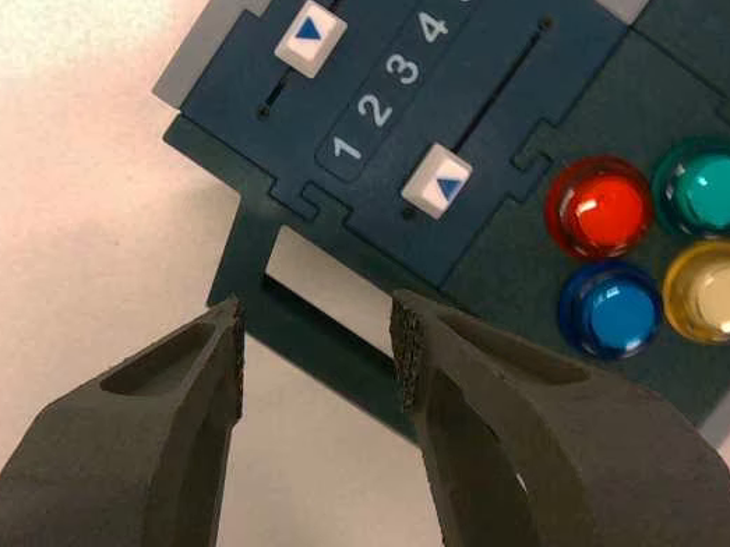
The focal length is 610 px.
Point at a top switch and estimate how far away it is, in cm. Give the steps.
Location: (311, 38)
Edge pixels: (293, 66), (329, 10)
Span in pixels = √((329 - 293)² + (66 - 10)²) = 67 px
Real span ≈ 2.1 cm
Depth = focal length × real span / span in pixels = 610 × 2.1 / 67 = 19.1 cm
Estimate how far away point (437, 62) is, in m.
0.19
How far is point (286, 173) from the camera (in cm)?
19.5
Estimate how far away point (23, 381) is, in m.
0.26
